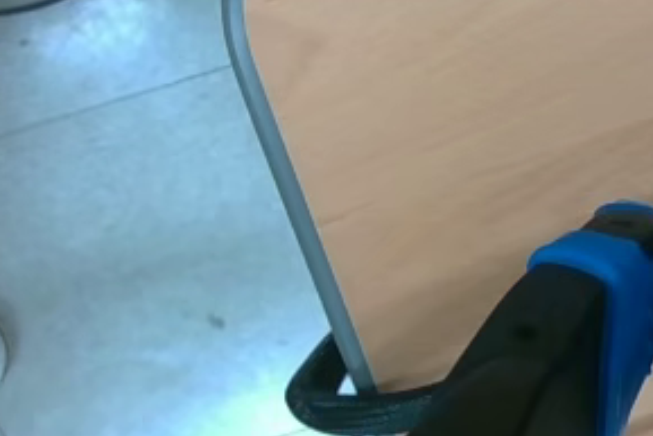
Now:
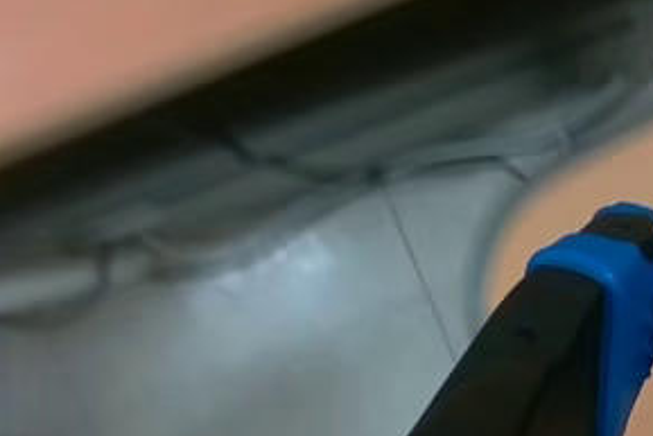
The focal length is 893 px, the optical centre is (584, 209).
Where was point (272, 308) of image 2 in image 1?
[77, 63]
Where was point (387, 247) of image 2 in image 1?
[208, 6]
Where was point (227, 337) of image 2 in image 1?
[25, 92]
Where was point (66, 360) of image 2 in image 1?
out of view
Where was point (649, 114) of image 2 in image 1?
out of view
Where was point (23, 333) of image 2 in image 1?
out of view
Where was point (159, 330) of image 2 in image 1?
out of view
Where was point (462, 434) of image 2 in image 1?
on the gripper
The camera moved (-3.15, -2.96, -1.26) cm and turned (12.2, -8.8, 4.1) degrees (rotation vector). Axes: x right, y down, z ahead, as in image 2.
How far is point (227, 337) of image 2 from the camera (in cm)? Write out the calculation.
Same point in image 1: (25, 92)
Lens distortion: too large to triangulate
Depth ≈ 109.3 cm
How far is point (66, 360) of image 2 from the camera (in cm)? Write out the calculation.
Same point in image 1: out of view, so can't triangulate
Depth ≈ 110.0 cm
